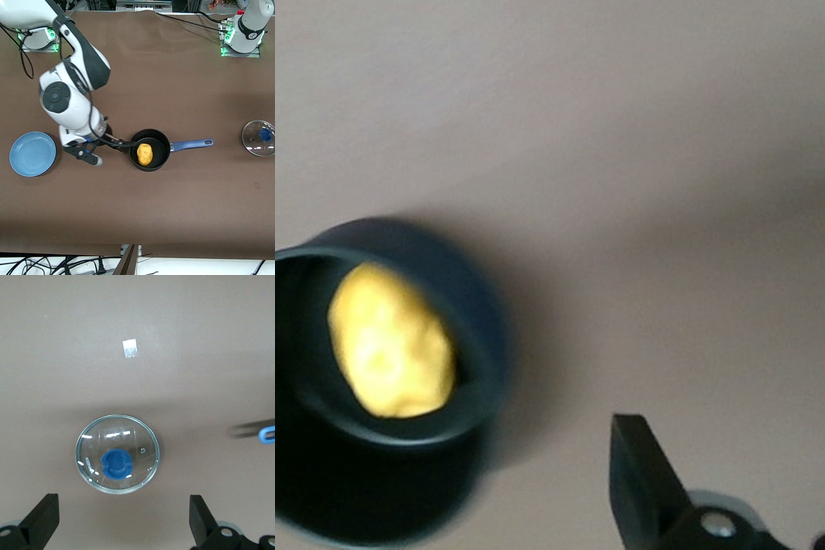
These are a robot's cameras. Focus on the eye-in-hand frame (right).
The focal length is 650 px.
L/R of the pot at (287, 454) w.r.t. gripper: left
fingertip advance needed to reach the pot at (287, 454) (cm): 20.3
